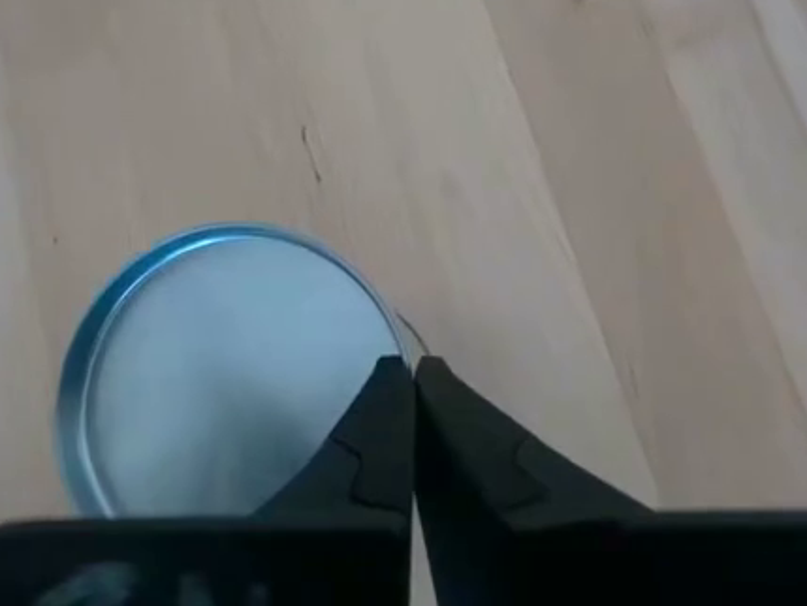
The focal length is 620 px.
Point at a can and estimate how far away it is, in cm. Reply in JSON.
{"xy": [234, 335], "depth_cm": 12.3}
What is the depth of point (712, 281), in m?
0.187
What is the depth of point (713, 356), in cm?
18.4
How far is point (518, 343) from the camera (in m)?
0.194
